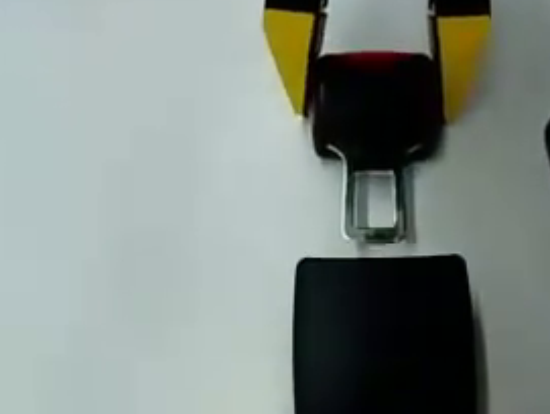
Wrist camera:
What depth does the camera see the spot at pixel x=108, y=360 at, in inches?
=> Estimated at 5.9 in.
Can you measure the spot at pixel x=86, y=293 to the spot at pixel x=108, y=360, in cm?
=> It comes to 3.2 cm.
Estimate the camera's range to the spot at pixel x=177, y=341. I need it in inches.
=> About 5.8 in.
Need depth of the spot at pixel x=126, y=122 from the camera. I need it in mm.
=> Roughly 214 mm from the viewpoint.
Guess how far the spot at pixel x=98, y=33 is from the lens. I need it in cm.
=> I'd say 27.7 cm.
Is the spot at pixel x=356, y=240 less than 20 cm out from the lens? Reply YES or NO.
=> YES
